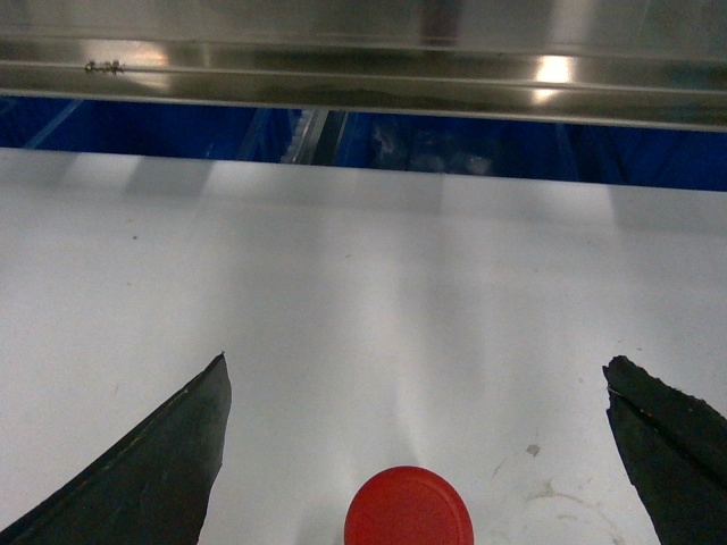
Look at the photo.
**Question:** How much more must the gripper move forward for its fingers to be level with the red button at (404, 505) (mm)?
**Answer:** 9 mm

